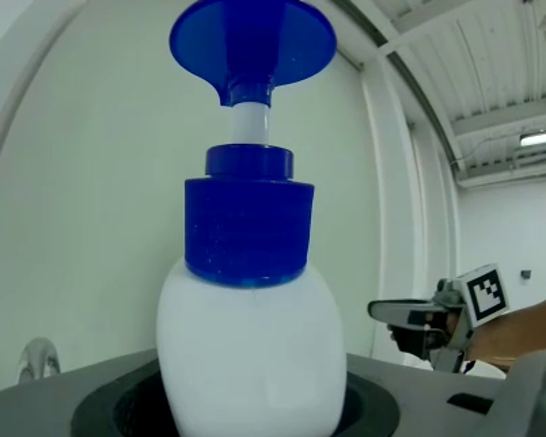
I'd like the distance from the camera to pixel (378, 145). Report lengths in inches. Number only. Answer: 47.1
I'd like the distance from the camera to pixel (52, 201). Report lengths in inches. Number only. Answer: 10.3
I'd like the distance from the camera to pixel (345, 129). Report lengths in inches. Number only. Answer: 38.8
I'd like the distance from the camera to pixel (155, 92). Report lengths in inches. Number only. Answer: 17.0
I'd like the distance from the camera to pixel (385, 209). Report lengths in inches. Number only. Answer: 43.9
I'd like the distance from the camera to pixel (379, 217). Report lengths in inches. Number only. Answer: 42.4
